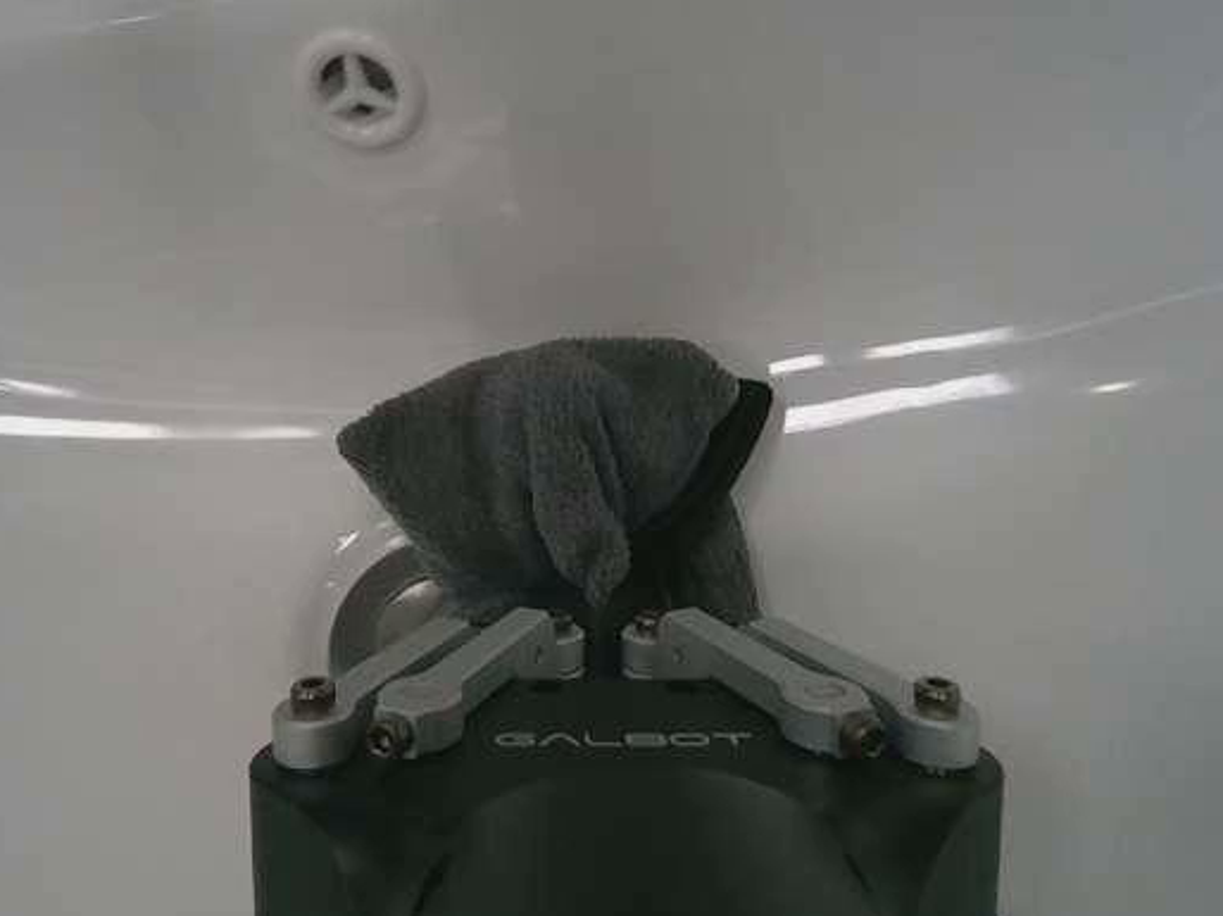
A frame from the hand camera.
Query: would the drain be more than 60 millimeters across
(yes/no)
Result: No
